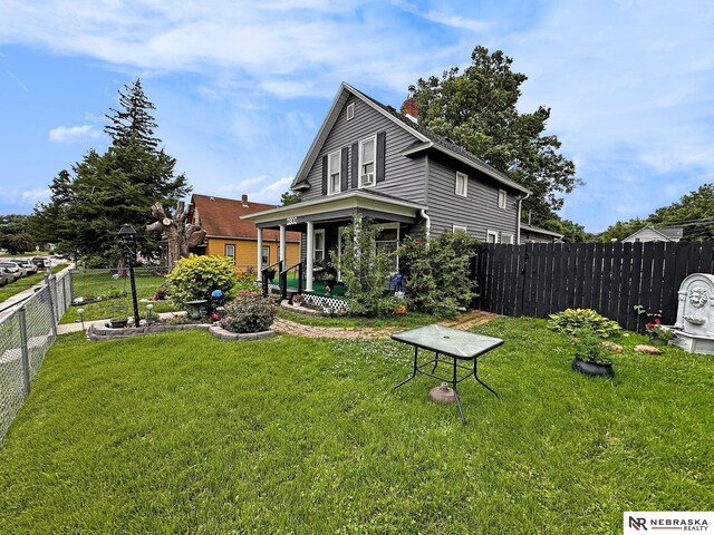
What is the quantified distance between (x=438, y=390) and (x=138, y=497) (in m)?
2.75

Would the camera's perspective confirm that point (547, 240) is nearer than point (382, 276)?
No

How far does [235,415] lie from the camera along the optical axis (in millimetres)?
2922

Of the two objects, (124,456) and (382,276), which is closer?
(124,456)

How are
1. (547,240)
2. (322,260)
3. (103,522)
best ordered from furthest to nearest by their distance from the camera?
(547,240)
(322,260)
(103,522)

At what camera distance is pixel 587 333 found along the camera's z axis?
12.5 feet

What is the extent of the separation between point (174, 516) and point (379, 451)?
1.45 m

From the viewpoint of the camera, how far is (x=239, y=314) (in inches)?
222

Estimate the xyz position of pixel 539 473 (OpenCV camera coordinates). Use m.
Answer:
(1.35, 1.53, 2.16)

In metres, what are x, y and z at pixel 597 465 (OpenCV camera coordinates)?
(1.83, 1.51, 2.22)

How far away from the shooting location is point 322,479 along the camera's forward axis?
2.10m

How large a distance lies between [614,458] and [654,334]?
4.49m

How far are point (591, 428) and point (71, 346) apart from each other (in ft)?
25.9

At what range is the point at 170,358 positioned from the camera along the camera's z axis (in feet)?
14.7

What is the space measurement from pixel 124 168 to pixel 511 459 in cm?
2750

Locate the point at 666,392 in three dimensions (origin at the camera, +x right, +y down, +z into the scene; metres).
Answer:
(3.51, 1.42, 3.31)

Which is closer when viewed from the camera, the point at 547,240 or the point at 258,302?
the point at 258,302

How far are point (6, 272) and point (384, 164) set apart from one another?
25861mm

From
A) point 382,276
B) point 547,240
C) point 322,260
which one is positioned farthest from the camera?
point 547,240

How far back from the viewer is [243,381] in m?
3.66

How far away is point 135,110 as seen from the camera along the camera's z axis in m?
28.2

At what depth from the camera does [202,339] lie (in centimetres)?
538

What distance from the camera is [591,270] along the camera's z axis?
261 inches
